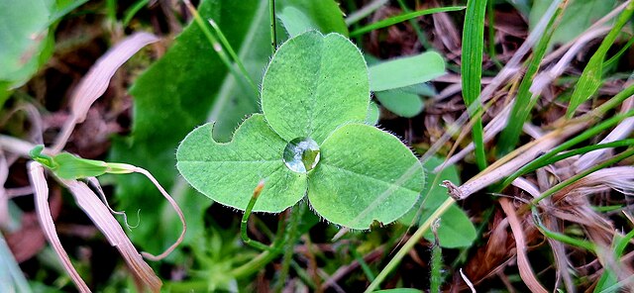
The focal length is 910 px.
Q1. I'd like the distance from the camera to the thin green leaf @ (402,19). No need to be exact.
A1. approx. 11 cm

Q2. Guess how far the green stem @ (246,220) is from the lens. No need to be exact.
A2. approx. 10 cm

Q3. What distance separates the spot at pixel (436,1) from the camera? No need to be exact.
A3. approx. 12 cm

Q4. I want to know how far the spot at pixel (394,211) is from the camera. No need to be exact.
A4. approx. 10 cm

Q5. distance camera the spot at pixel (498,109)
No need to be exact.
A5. approx. 12 cm

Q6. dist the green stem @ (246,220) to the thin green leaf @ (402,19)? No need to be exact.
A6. approx. 3 cm

